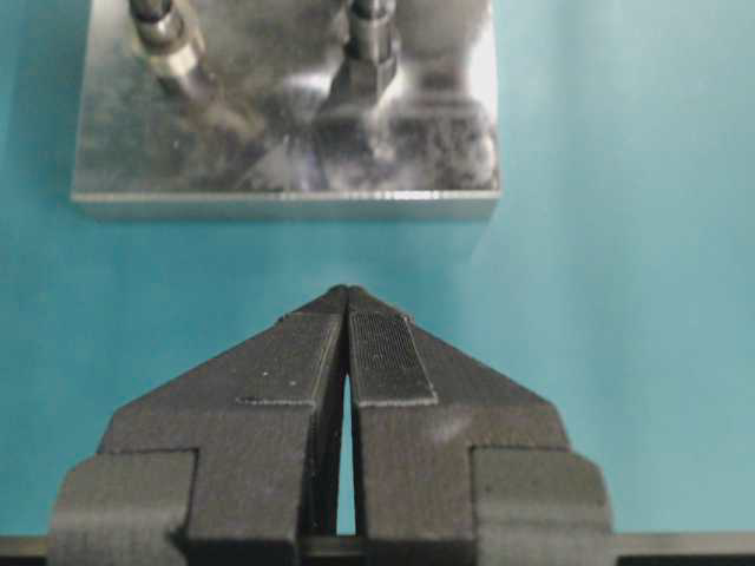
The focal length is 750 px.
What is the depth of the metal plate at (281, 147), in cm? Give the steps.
Actual span ≈ 15.0 cm
Edges: (81, 109), (496, 109)
Span in pixels = 496 − 81 = 415 px
Distance = focal length × actual span / span in pixels = 750 × 15.0 / 415 = 27.1 cm
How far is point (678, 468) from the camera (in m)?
0.252
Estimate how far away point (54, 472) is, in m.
0.255
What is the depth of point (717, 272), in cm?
27.2
